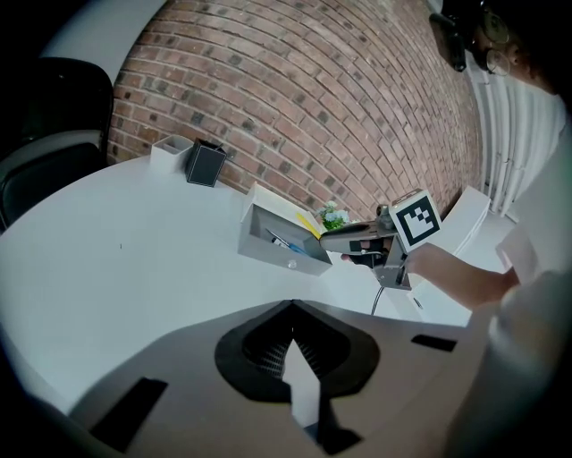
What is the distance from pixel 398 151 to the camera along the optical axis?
492 mm

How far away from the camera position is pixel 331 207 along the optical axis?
496 millimetres

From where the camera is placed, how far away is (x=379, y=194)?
2.031 ft

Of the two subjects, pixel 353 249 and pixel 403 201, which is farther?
pixel 353 249

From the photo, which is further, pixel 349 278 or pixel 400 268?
pixel 349 278

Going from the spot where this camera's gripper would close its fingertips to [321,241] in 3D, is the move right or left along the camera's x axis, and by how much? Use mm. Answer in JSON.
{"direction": "right", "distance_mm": 53}

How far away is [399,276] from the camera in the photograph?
186 millimetres

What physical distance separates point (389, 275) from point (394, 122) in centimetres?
67.8

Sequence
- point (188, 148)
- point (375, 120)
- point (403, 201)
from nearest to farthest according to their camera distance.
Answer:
point (403, 201), point (188, 148), point (375, 120)

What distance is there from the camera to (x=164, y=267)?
0.149m

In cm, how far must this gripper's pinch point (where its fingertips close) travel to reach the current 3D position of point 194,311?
13.9

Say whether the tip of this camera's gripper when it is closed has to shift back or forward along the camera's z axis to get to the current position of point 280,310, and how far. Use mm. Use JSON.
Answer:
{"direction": "back", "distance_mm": 24}

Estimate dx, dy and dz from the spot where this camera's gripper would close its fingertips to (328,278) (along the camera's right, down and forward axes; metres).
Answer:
(0.117, 0.094, 0.285)

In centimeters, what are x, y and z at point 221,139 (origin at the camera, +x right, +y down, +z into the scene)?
(-23.2, -31.7, 38.8)

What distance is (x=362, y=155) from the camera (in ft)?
1.613

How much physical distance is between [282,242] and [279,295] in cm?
14.5

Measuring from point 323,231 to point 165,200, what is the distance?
0.490 m

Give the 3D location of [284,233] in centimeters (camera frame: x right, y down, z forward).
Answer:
(-1.1, 0.9, 42.5)

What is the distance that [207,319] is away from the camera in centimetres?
14.0

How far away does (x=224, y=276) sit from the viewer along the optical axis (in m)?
0.206

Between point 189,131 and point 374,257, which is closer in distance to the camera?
point 374,257

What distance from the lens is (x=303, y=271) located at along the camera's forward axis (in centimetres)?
33.9

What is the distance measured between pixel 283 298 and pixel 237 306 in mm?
95

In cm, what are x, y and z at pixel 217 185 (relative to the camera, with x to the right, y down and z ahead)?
(-24.5, -15.9, 42.5)

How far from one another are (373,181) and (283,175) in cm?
43.5

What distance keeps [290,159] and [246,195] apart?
0.723ft

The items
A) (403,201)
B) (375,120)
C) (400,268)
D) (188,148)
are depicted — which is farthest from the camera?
(375,120)
